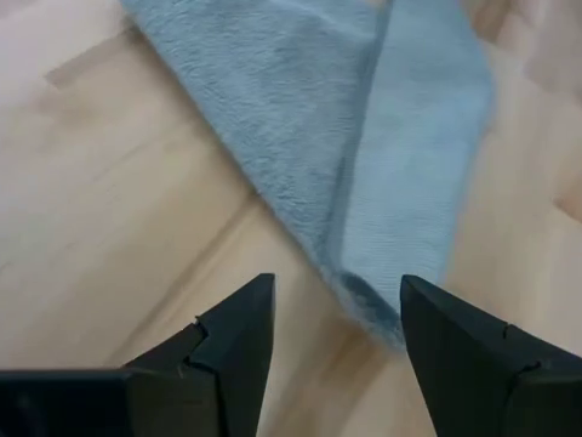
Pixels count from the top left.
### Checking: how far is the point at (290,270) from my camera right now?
The point at (290,270) sits about 17.9cm away.

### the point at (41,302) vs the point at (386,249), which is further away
That would be the point at (386,249).

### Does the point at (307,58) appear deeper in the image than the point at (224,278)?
Yes.

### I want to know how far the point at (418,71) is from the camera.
About 26.0cm from the camera.

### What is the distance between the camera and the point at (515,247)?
It's roughly 21.7cm from the lens.

